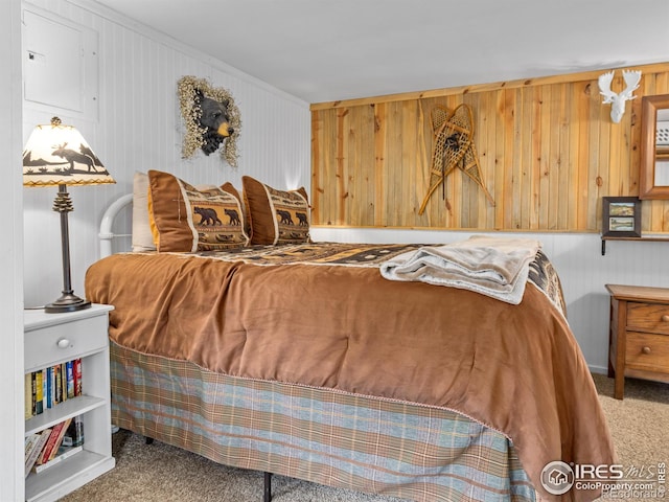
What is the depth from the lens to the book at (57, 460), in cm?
185.4
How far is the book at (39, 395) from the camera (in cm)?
173.8
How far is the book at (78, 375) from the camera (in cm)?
190.8
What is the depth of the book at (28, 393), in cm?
169.5
